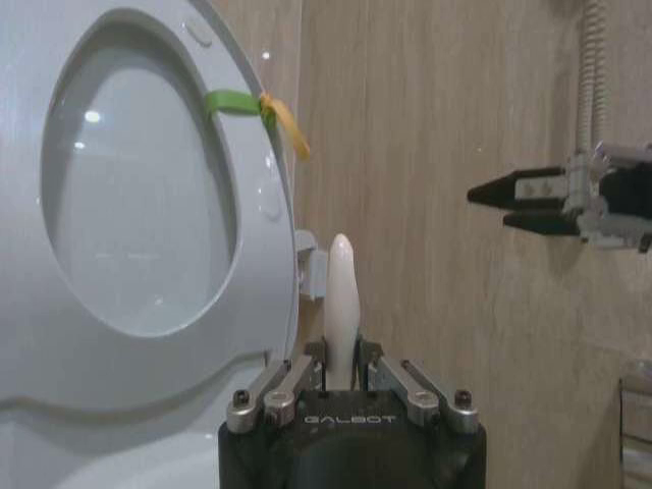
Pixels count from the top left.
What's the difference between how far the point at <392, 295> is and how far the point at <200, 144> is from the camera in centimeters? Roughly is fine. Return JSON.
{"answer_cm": 23}
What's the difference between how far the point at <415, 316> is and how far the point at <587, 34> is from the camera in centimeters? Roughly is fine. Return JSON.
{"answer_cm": 18}
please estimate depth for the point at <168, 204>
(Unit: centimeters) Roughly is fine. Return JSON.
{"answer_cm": 44}
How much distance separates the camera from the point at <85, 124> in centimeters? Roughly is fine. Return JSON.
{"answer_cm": 39}
